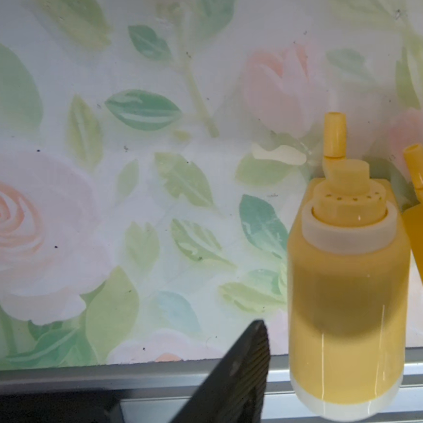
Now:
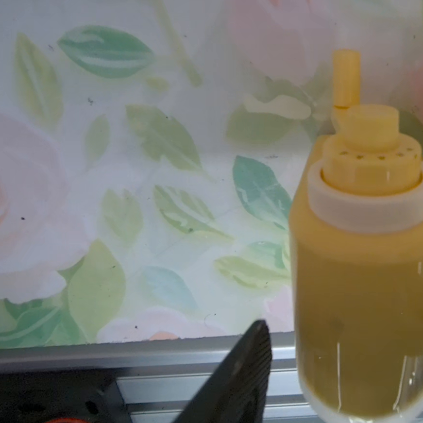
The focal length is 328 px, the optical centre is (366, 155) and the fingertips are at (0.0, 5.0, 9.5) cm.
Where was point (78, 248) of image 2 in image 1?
[100, 273]
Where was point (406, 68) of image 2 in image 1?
[384, 125]
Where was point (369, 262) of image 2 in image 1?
[345, 275]
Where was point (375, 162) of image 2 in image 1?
[350, 202]
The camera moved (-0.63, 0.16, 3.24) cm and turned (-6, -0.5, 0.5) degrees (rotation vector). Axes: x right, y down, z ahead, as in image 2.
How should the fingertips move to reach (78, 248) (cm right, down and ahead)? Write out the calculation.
Same point in image 1: (100, 273)
Lens distortion: small
Without the rotation = (100, 273) rotated by (6, 0.5, -0.5) degrees = (114, 237)
Shift in x = 114 - 78 = 36 px
Pixels from centre = 114 - 366 = -252 px
Depth = (focal length * move right - pixels from centre * move ahead) / shift = (328 * (-0.63) - (-252) * 3.24) / 36 = (-206.64 - (-816.48)) / 36 = 609.84 / 36 = 16.9 cm
Right of the camera ≈ -14.8 cm
Down from the camera ≈ 4.5 cm
From the fingertips = (right, down, depth) - fingertips = (-14.8, 4.5, 16.9) - (0.0, 5.0, 9.5) = (-14.8, -0.5, 7.4) cm
Between the fingers? no
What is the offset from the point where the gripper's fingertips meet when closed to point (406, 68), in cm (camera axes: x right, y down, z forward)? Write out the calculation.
Same point in image 1: (384, 125)
Lens distortion: small, but non-square pixels can throw off triangulation
Depth ≈ 14.5 cm
Right of the camera ≈ 1.8 cm
Down from the camera ≈ -3.6 cm
From the fingertips = (right, down, depth) - fingertips = (1.8, -3.6, 14.5) - (0.0, 5.0, 9.5) = (1.8, -8.6, 5.0) cm
Between the fingers? no
